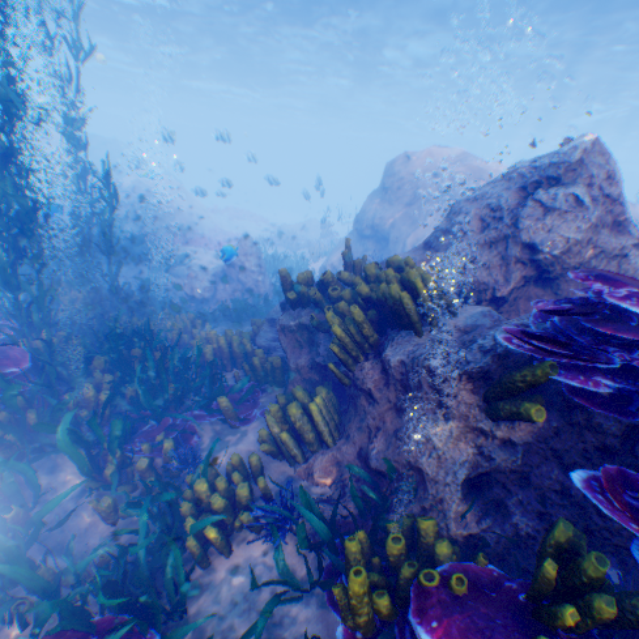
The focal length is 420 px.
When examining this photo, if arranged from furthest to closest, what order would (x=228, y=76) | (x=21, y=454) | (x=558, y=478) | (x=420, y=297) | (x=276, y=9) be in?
(x=228, y=76) > (x=276, y=9) > (x=21, y=454) > (x=420, y=297) > (x=558, y=478)

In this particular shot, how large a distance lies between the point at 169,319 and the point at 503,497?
864 cm

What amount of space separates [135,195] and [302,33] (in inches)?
560

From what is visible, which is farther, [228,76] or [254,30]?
[228,76]

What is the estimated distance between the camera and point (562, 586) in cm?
256

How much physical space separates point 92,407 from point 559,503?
18.7ft

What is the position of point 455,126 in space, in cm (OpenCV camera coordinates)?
(1663, -2329, 5264)

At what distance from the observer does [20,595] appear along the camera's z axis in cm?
393

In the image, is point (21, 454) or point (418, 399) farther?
point (21, 454)

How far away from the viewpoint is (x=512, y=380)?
10.1ft

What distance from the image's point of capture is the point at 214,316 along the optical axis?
39.6 feet

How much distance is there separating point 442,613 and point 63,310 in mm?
10945

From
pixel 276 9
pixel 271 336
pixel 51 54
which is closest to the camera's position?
pixel 271 336

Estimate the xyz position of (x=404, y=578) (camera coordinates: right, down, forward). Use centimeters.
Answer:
(63, 192, 294)

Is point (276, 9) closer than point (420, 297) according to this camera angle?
No

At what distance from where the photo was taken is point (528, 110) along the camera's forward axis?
40686 mm

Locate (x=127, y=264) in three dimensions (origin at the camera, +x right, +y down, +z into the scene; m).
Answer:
(-7.19, -1.98, 16.02)

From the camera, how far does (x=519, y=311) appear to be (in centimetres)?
541

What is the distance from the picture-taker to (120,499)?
516 centimetres

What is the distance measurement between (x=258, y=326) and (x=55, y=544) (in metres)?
5.12

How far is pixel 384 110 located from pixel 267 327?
45957 millimetres

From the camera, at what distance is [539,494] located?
3.26 m

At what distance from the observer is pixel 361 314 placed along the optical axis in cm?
457
